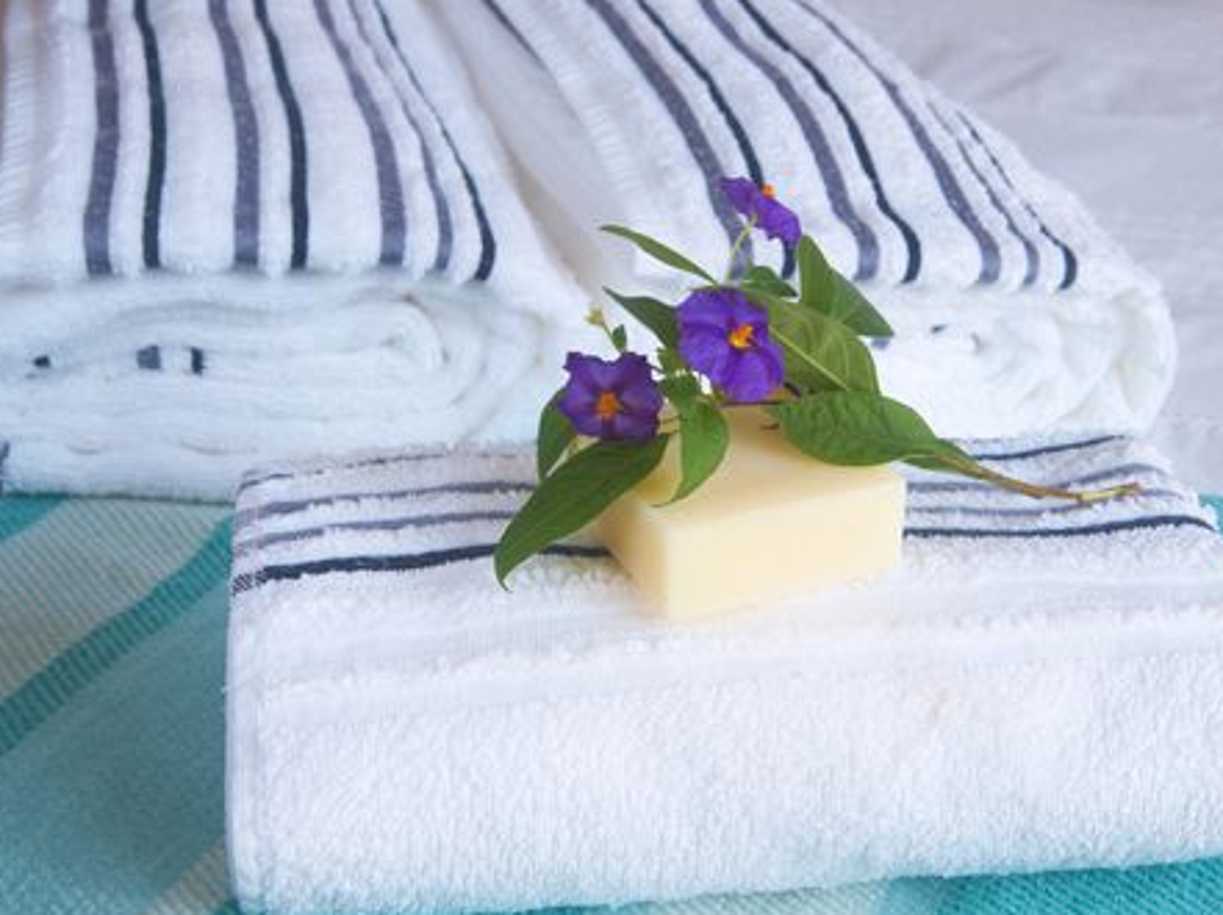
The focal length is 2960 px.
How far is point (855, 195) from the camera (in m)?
1.069
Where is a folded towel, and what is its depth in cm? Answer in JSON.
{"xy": [736, 705], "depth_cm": 79.2}
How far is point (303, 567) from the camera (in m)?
0.824
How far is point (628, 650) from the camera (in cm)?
79.9
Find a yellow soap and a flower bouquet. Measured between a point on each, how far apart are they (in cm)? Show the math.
Yellow soap: at (755, 525), depth: about 79.7 cm
Flower bouquet: at (727, 372), depth: about 79.6 cm
Difference in the image plane: about 4.2 cm
Depth difference = 79.7 - 79.6 = 0.1 cm
Straight-line distance = sqrt(difference in the image plane^2 + depth difference^2) = sqrt(4.2^2 + 0.1^2) = 4.2 cm
